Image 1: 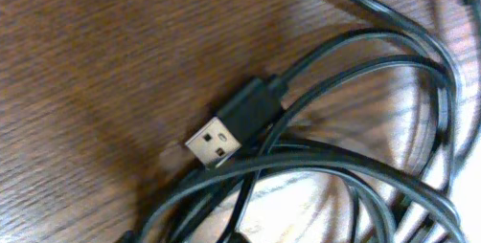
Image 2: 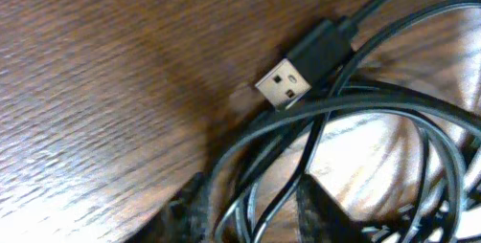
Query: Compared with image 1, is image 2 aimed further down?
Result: yes
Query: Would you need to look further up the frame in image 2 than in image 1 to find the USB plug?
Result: yes
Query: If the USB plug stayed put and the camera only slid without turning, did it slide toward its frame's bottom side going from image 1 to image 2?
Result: yes
